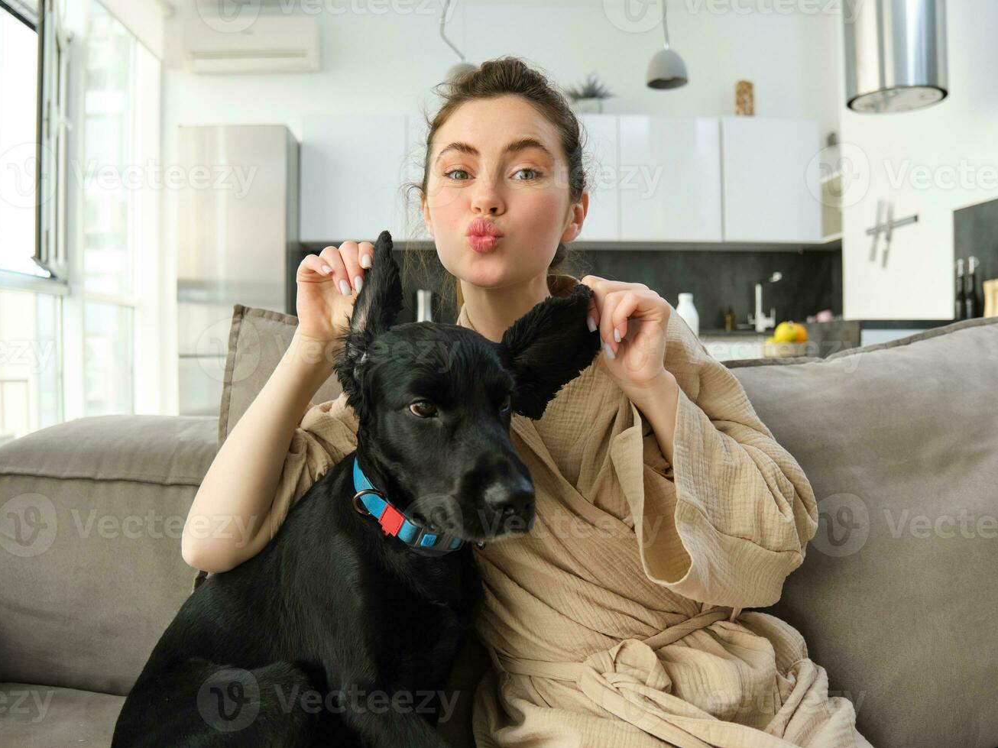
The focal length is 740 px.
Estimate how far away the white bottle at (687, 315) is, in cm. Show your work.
Opposite edges: (684, 292), (697, 336)
Real size ≈ 27.3 cm
Size in pixels = √((697 - 684)² + (336 - 292)²) = 46 px
Distance from the camera = focal length × real size / size in pixels = 740 × 27.3 / 46 = 439.2 cm
